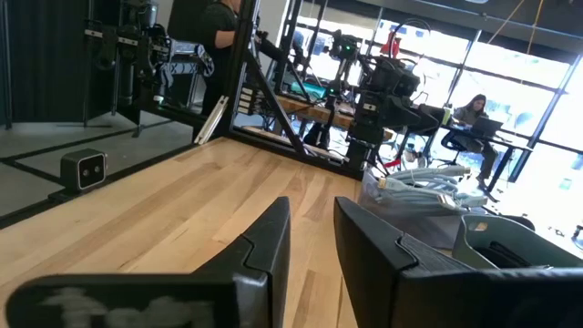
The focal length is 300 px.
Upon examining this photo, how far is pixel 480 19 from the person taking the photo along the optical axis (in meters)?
4.035

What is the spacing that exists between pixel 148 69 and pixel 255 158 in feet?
1.226

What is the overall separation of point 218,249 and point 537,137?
5.074 m

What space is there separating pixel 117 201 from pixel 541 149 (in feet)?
16.898

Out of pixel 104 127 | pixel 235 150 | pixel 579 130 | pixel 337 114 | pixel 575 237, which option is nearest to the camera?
pixel 235 150

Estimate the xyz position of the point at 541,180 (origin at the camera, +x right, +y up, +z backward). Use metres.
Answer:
(3.476, -0.262, -4.050)

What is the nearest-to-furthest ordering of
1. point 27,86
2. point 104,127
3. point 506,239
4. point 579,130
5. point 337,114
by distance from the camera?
point 506,239 → point 337,114 → point 27,86 → point 104,127 → point 579,130

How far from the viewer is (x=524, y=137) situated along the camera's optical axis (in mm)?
4072

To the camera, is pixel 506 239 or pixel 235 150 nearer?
pixel 506 239

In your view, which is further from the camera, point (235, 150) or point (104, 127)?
point (104, 127)

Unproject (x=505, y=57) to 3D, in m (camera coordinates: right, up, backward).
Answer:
(2.953, 1.432, -4.027)

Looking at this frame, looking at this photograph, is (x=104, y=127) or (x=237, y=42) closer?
(x=237, y=42)

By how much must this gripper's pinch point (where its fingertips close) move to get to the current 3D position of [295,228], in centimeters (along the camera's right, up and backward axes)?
(-0.3, -8.5, -35.5)

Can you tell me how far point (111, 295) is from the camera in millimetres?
35

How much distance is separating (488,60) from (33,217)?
5071mm

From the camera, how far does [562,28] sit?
3769 mm

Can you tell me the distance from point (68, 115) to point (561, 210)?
5.852 m

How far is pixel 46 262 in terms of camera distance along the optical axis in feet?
0.932

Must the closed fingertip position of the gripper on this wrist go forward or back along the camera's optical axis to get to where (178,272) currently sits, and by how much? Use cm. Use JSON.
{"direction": "forward", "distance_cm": 20.7}

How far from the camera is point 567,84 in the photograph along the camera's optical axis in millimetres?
3829

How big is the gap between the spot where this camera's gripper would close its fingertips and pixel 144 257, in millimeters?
287

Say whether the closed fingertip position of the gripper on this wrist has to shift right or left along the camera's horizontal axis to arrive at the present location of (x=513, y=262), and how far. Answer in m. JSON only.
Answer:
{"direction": "right", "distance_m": 0.340}

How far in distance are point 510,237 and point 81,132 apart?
131.01 inches

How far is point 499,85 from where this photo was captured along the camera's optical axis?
4.087 m

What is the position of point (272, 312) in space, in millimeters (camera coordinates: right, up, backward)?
(-4, -33, -66)

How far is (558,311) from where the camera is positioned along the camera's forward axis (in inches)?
1.43

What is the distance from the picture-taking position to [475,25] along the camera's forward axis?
406.6cm
